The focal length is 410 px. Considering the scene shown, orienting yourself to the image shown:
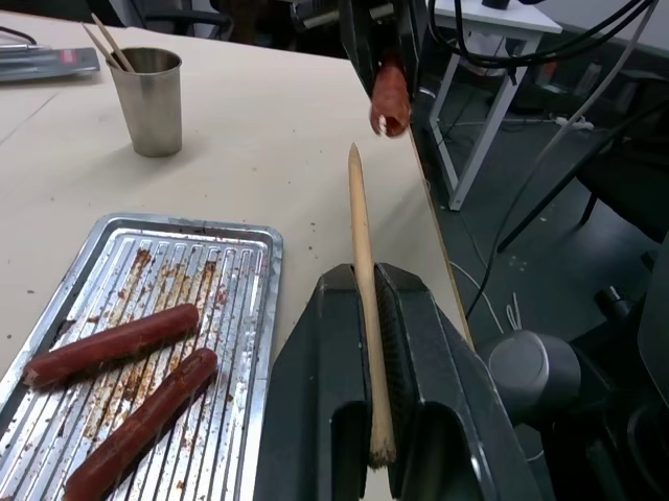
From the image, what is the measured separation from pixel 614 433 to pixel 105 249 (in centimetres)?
40.5

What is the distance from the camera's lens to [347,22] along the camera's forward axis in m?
0.216

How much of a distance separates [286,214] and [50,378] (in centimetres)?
21.2

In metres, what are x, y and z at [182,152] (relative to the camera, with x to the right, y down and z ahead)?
(-0.154, -0.102, 0.420)

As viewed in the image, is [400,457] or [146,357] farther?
[146,357]

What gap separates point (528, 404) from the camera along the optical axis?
0.380 meters

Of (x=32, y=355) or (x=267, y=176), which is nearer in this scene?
(x=32, y=355)

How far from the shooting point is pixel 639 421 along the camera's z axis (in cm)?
30.5

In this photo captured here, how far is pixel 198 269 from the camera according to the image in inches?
11.90

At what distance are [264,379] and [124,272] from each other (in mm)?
133

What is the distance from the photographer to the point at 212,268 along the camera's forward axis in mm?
305

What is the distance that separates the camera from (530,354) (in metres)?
0.396

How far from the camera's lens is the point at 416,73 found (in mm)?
211

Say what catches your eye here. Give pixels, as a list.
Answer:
- wooden skewer (369, 314)
- sausage (389, 96)

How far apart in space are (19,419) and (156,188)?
216mm

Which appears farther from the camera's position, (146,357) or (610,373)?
(610,373)

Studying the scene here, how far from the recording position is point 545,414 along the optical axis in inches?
14.75

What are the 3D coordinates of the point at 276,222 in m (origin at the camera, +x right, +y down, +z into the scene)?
(-0.049, -0.025, 0.358)
